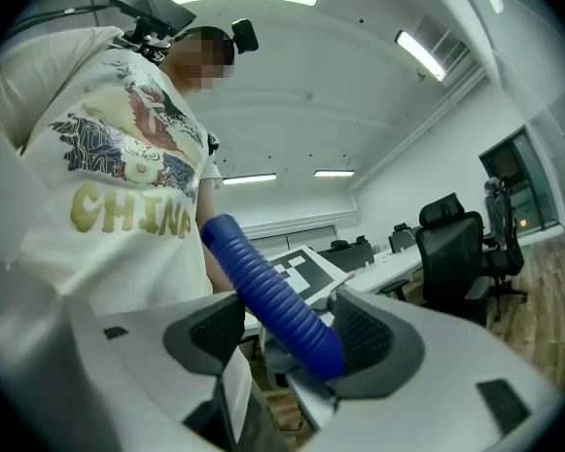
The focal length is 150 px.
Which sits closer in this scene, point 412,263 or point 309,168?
point 412,263

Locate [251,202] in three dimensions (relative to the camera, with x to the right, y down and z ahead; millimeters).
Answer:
(-1038, -772, 4751)

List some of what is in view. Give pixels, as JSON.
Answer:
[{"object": "blue grip", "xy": [275, 305]}]

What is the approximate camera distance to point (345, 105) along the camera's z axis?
2381 millimetres

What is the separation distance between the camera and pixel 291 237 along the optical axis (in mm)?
5157

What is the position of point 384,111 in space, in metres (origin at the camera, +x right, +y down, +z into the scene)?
(2.445, -2.723, 2.449)

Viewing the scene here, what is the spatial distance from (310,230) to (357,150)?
314.9 cm

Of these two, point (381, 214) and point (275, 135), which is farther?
point (381, 214)

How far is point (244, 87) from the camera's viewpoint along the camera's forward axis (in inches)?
72.68

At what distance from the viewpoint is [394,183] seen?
141.74 inches

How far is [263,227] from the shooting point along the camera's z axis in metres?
4.730

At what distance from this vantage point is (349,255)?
1561 millimetres

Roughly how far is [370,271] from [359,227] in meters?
4.706

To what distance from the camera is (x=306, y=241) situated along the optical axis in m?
5.201

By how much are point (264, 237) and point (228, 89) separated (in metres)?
4.179

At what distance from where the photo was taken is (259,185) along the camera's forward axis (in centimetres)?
486.1

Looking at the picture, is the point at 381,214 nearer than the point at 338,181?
Yes

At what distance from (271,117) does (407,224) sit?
448.3cm
